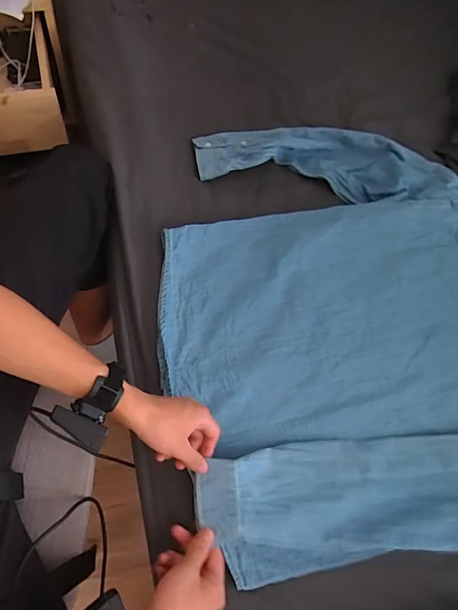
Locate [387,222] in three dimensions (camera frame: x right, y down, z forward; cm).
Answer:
(26.4, -14.1, 73.2)

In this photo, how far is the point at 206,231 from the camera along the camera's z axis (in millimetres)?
692

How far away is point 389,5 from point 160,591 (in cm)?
117.1

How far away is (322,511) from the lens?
566mm

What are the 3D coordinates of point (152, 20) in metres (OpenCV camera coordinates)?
(-0.174, -0.632, 0.866)

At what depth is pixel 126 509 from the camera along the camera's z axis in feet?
2.979

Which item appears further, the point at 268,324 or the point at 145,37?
the point at 145,37

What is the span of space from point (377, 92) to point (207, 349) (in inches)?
24.95

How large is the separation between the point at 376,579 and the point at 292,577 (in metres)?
0.109

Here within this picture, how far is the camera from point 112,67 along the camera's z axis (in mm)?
867

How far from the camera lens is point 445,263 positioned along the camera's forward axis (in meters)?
0.742

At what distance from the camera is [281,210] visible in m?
0.746

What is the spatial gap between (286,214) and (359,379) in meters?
0.301

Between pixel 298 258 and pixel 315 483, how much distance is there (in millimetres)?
347

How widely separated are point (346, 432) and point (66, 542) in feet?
1.388

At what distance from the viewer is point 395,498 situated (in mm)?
605

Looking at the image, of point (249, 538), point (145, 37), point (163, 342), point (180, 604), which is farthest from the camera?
point (145, 37)

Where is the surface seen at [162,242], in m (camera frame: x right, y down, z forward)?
(-0.115, -0.104, 0.663)

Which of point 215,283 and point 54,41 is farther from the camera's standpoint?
point 54,41

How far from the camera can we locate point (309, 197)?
2.463 feet

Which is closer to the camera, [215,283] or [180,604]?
[180,604]

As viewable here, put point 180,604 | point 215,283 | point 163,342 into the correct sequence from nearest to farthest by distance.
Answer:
point 180,604
point 163,342
point 215,283

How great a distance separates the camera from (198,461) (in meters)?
0.524
